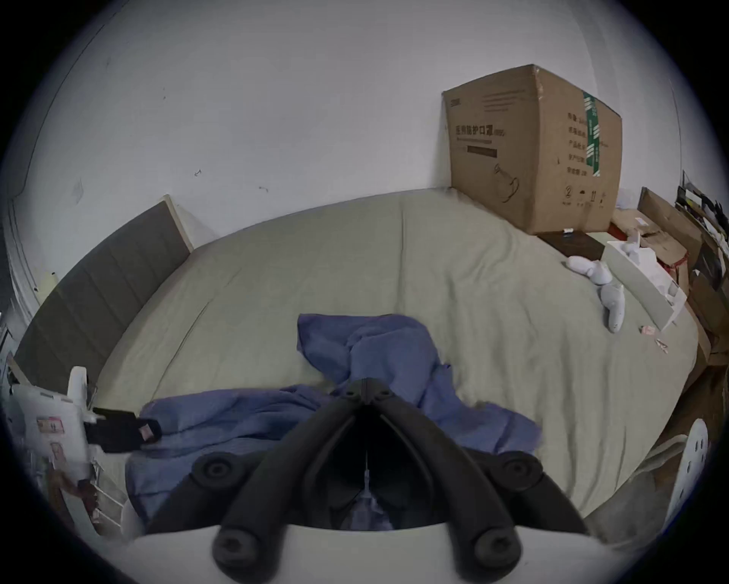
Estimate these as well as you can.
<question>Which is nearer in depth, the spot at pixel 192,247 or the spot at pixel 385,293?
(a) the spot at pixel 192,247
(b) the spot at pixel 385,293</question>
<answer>b</answer>
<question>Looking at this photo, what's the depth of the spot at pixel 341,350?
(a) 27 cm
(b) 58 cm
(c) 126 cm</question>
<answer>a</answer>
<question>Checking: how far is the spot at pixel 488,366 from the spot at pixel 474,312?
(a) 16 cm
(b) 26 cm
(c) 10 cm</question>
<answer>c</answer>
